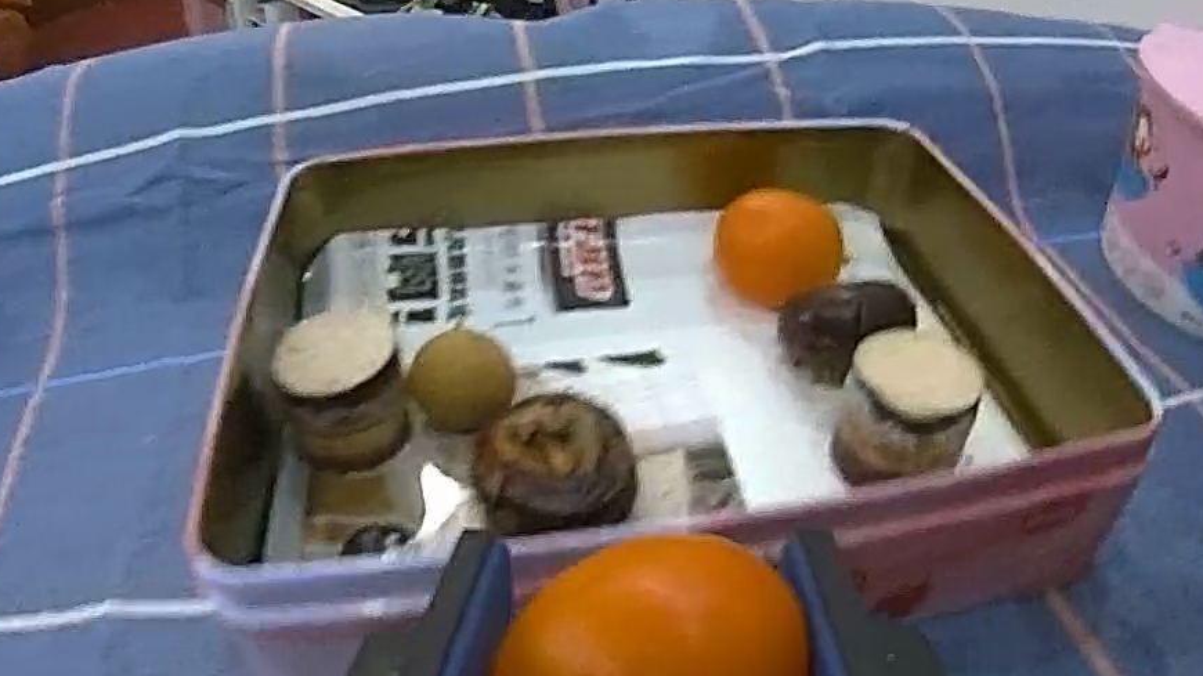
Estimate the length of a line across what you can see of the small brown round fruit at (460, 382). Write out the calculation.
True size ≈ 2.7 cm
Edges: (416, 406), (510, 355)
Apparent size = sqrt((510 - 416)^2 + (406 - 355)^2) = 107 px
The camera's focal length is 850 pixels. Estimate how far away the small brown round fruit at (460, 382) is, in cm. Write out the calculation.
Distance from the camera = focal length * true size / apparent size = 850 * 2.7 / 107 = 21.4 cm
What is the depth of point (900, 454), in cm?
19.0
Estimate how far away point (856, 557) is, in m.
0.151
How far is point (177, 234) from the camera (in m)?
0.258
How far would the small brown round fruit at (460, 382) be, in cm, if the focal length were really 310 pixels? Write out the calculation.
Distance from the camera = focal length * true size / apparent size = 310 * 2.7 / 107 = 7.8 cm
